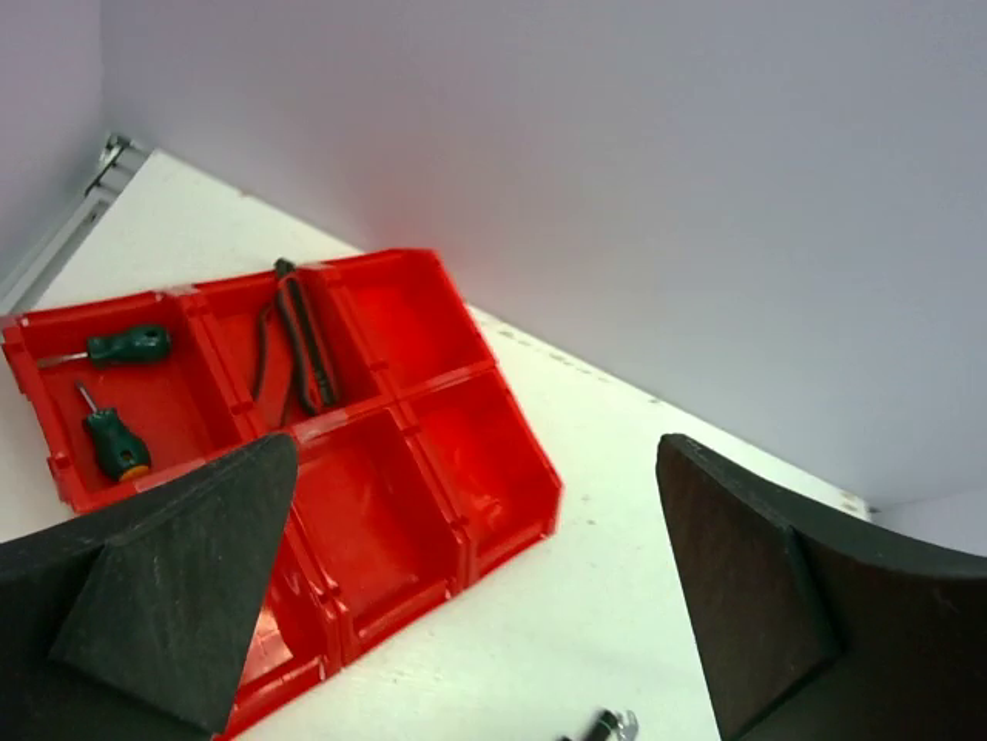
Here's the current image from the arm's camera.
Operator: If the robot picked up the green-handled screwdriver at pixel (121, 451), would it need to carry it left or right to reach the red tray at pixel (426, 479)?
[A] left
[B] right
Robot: [B] right
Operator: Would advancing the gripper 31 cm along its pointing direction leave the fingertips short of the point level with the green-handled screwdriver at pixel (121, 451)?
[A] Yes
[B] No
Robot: [B] No
